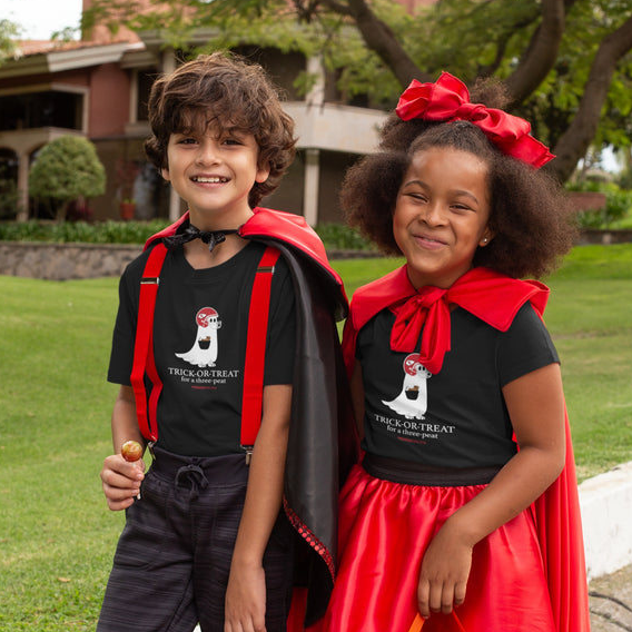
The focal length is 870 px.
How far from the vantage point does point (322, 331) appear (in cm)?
188

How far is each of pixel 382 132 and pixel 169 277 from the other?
0.66 metres

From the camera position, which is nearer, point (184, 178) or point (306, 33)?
point (184, 178)

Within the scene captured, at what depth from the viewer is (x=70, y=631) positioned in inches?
109

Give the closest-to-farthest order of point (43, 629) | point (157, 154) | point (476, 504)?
point (476, 504) → point (157, 154) → point (43, 629)

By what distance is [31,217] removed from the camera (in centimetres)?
2350

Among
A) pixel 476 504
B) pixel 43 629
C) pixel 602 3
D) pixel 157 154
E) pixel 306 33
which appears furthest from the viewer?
pixel 306 33

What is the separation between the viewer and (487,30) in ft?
41.6

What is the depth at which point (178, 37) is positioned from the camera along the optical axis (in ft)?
43.7

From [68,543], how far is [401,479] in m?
2.17

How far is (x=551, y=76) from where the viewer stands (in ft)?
51.8

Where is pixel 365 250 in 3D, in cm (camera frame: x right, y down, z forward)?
(106, -139, 1870)

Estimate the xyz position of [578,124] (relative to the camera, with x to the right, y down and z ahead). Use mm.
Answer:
(3793, -2778, 12625)

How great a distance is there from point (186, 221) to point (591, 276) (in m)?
12.8

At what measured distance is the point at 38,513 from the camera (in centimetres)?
410

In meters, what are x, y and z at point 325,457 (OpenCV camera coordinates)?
(0.02, 0.30, 1.83)

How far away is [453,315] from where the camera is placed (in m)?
1.96

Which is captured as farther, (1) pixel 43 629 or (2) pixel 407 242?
(1) pixel 43 629

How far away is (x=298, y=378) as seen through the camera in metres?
1.81

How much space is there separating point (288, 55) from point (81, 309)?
13.8m

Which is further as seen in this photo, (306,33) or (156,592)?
(306,33)

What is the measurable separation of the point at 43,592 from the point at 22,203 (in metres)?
21.6

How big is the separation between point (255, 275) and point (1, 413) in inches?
184
